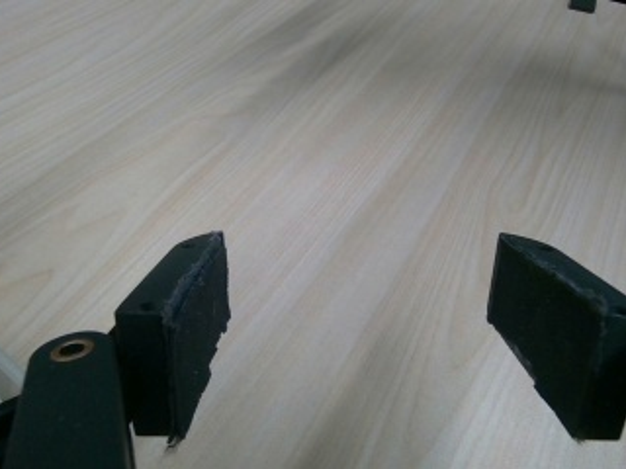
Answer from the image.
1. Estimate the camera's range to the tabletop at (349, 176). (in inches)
9.0
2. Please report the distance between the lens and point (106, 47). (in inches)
11.9
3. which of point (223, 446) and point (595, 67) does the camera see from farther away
point (595, 67)
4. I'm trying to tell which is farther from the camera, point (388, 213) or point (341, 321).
point (388, 213)
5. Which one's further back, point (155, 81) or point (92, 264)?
point (155, 81)
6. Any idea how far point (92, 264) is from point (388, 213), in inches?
5.5
